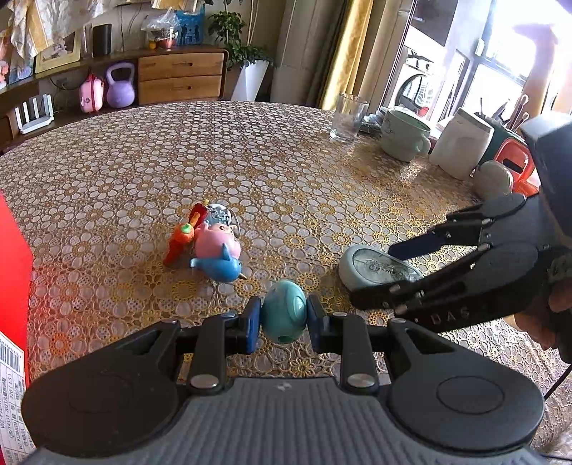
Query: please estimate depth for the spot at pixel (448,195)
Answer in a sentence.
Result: That's 39.4 cm.
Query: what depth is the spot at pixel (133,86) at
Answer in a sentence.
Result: It's roughly 115.7 cm from the lens.
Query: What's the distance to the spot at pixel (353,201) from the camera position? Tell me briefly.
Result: Approximately 31.1 cm.
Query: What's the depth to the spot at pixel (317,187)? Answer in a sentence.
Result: It's 31.7 cm away.
